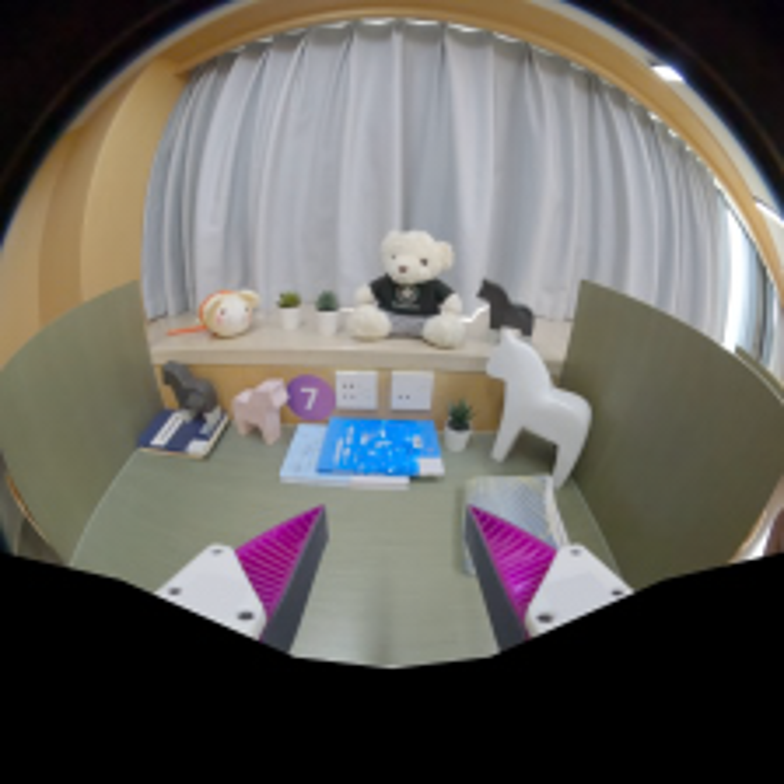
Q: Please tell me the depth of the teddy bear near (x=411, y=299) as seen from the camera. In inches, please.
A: 25 in
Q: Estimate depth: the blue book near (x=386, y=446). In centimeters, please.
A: 62 cm
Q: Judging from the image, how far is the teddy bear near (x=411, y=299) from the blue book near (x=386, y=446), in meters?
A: 0.32 m
